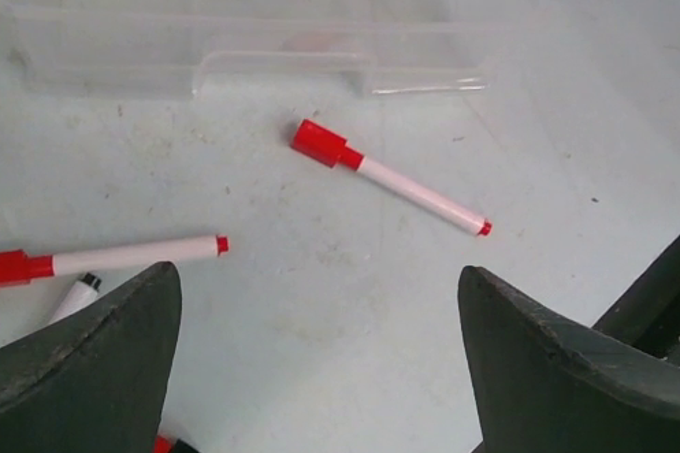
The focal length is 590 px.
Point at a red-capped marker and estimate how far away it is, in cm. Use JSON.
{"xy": [316, 143], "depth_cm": 27.9}
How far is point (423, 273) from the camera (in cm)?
28.0
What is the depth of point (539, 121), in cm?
32.3
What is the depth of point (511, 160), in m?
0.310
